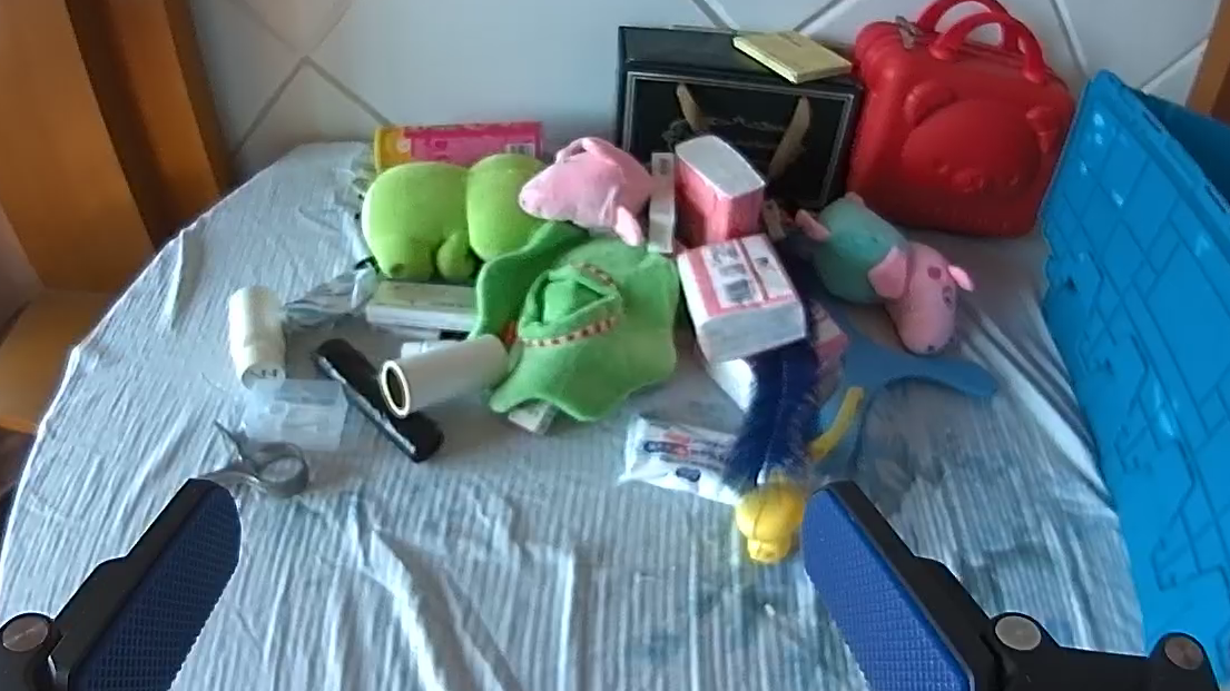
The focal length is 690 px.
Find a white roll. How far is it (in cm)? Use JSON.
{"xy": [445, 372], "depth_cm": 56.7}
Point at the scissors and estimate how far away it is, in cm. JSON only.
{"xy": [265, 467], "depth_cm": 55.2}
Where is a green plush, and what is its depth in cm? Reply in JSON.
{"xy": [431, 215], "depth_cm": 68.4}
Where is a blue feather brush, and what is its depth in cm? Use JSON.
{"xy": [776, 410], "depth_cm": 51.4}
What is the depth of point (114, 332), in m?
0.672
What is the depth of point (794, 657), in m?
0.425
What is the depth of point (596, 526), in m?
0.516
